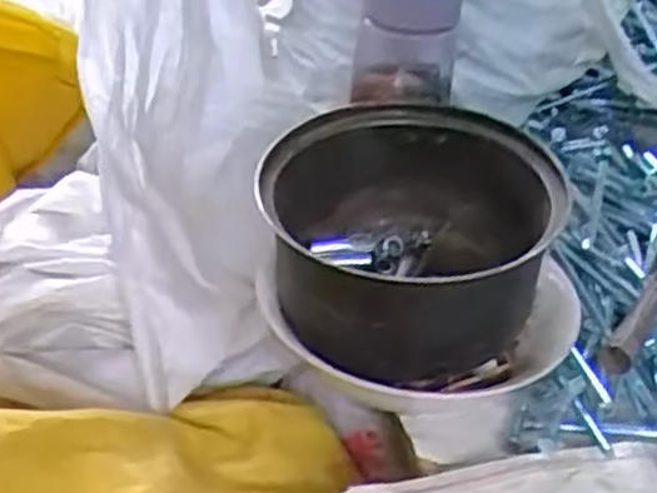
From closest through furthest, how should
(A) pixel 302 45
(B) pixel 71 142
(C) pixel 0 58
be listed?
(A) pixel 302 45 < (C) pixel 0 58 < (B) pixel 71 142

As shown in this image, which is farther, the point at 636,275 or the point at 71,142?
the point at 71,142

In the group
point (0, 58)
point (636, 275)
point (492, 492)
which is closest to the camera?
point (492, 492)

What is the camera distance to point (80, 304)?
56.7cm

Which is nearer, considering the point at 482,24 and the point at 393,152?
the point at 393,152

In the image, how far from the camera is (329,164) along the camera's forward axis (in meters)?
0.594

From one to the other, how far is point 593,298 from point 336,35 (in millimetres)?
321

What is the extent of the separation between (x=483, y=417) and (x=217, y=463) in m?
0.167

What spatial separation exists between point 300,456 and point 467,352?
0.139 meters

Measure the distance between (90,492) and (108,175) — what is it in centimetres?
20.9

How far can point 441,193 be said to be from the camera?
2.068 ft

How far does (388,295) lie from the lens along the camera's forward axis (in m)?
0.460

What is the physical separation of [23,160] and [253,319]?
1.908 feet

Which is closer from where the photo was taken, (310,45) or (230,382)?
(230,382)

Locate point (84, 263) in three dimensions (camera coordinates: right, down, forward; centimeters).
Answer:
(-15.7, 1.1, 58.6)

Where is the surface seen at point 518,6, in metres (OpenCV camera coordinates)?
(0.160, -0.202, 0.755)

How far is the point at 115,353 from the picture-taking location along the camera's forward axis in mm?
601

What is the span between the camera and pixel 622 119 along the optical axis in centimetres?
97.7

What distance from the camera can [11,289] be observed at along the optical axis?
1.839 ft

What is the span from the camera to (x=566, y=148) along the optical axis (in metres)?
0.855

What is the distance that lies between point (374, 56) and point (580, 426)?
1.070 feet

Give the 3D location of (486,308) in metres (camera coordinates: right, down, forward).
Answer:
(0.085, 0.033, 0.481)

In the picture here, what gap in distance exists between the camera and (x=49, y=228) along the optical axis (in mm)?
631
